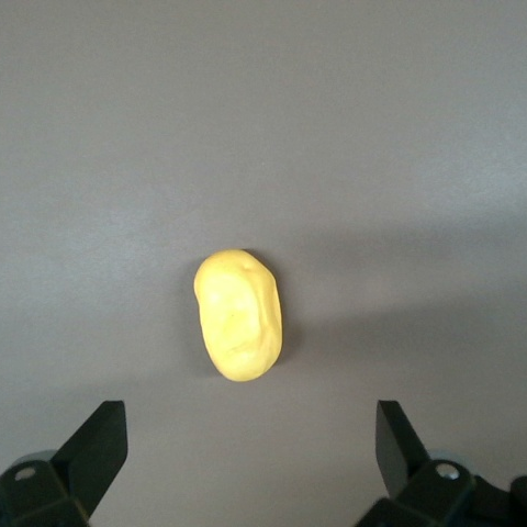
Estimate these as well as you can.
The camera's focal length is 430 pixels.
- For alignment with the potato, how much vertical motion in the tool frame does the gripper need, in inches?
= up by 0.8
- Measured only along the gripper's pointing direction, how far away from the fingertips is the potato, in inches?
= 4.7
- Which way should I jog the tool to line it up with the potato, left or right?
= left
